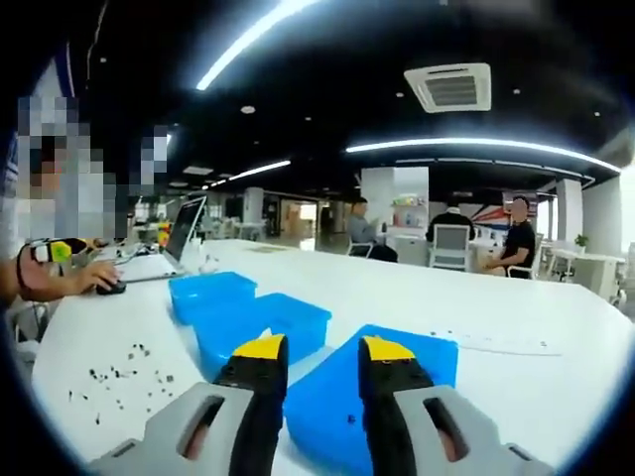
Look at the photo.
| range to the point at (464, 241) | 200.6 centimetres |
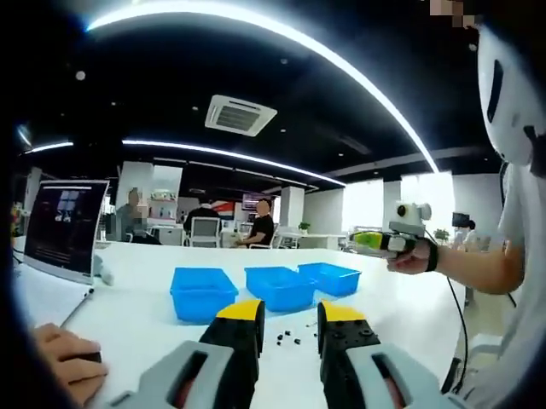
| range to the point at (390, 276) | 59.8 centimetres |
